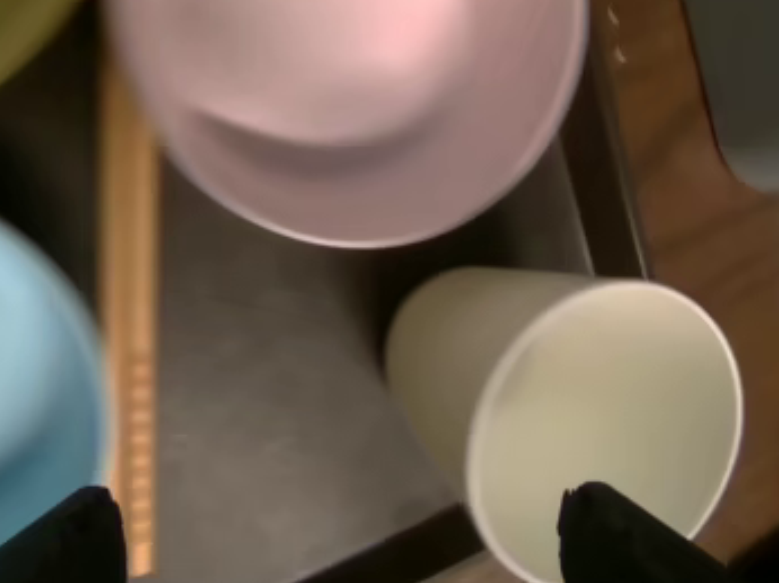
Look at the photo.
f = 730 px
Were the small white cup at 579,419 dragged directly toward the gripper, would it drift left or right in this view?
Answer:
Left
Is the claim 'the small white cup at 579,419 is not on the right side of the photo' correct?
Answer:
No
